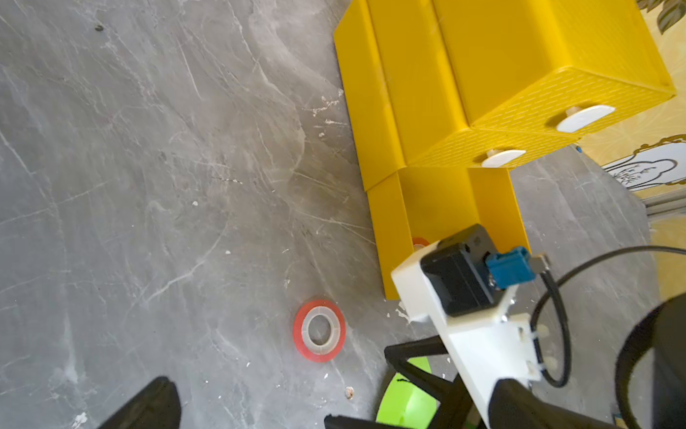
The surface at (x=263, y=352) is how far from the drawer near (x=444, y=210), in centimetres?
~28.3 cm.
Based on this photo, what's the distance between the surface at (x=630, y=6) and the surface at (x=307, y=378), in centimetres?
~41.5 cm.
For this image, is the camera closer to the surface at (x=263, y=352) or not, when compared with the drawer near (x=444, y=210)? True or false?
True.
Determine whether the surface at (x=88, y=14) or the surface at (x=32, y=342) is closer to the camera.
The surface at (x=32, y=342).
